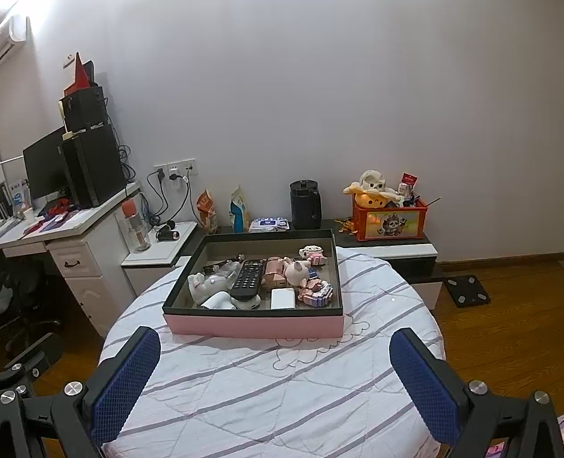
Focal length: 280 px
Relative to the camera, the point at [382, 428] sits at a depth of 24.0 centimetres.
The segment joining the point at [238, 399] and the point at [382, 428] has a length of 18.5 centimetres.
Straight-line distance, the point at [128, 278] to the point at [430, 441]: 137.1 centimetres.
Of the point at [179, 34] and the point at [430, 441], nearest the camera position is the point at [430, 441].
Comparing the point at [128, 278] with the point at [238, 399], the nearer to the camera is the point at [238, 399].
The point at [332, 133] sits 122.9 centimetres from the camera.
